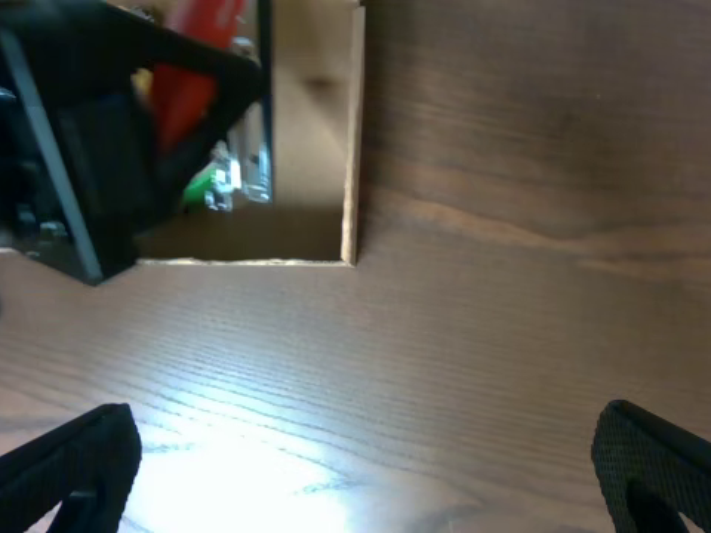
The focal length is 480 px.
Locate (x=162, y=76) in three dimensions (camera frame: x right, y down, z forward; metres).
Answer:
(-0.065, -0.065, 0.163)

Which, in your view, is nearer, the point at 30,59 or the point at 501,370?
the point at 30,59

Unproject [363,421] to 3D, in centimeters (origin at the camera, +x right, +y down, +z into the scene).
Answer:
(0.6, 10.8, 33.6)

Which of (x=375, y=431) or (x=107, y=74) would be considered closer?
(x=107, y=74)

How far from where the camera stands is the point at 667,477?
2.75 inches

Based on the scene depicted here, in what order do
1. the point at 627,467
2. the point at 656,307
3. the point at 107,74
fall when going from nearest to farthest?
1. the point at 627,467
2. the point at 107,74
3. the point at 656,307

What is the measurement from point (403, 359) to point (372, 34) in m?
0.232

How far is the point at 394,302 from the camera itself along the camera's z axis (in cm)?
33.7

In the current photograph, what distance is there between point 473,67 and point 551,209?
0.115m

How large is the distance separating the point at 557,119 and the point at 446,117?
3.11 inches

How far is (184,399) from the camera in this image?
34.0 centimetres

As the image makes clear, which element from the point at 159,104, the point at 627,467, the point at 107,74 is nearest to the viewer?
the point at 627,467

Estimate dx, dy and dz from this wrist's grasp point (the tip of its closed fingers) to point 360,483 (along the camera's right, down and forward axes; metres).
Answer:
(0.003, 0.117, 0.240)

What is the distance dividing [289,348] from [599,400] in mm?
219

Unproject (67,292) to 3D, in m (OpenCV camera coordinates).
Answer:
(-0.205, 0.018, 0.343)

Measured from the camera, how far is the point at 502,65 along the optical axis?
13.34 inches

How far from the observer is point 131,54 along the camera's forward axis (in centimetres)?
12.5

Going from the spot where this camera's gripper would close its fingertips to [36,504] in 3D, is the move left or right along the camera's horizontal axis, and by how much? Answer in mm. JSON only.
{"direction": "left", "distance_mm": 48}

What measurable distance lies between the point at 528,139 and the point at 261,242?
0.202m

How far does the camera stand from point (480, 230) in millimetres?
337

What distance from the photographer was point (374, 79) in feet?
1.120

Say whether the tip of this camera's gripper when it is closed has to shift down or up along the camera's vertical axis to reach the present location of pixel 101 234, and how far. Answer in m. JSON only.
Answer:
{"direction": "up", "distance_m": 0.042}

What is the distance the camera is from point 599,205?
0.335 meters

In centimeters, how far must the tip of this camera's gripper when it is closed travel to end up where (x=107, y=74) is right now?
10.4

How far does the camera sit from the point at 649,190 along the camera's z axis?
33.4 cm

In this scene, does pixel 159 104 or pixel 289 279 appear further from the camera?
pixel 289 279

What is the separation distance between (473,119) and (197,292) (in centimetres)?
23.0
